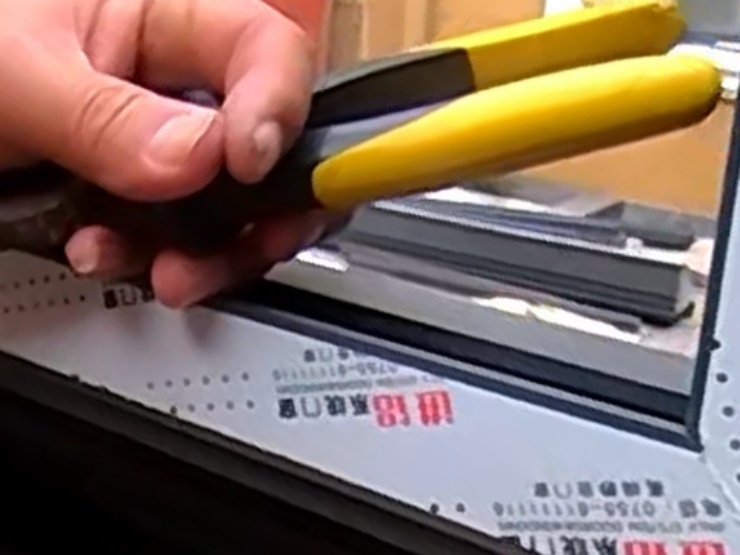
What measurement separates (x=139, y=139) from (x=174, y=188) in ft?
0.048

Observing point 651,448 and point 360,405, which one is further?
point 360,405

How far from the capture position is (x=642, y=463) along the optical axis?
258 mm

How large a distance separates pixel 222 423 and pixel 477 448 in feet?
0.226

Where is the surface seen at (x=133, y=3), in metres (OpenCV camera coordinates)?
(-0.062, -0.072, 0.312)

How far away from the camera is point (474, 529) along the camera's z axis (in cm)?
27.9

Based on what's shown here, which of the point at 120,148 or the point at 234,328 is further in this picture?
the point at 234,328

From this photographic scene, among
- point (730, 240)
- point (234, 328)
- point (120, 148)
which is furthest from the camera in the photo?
point (234, 328)

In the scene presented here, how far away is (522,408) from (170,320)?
3.77 inches

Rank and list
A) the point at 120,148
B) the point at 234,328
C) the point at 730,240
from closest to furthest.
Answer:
the point at 730,240 → the point at 120,148 → the point at 234,328

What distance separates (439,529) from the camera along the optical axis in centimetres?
28.4

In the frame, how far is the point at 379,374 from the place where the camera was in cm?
28.5

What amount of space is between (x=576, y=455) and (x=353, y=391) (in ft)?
0.174

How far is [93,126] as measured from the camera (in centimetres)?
27.4

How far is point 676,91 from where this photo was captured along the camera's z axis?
28.4 centimetres

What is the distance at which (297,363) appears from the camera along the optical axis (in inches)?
11.68

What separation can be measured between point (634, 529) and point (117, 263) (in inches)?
5.25

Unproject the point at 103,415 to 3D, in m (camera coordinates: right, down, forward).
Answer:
(-0.074, 0.039, 0.336)

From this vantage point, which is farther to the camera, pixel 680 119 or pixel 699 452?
pixel 680 119

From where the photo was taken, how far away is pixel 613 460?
26.1 cm

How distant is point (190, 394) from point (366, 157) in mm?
79

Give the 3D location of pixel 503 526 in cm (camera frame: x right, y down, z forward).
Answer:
(2.7, 5.3, 27.6)

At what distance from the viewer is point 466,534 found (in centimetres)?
28.0
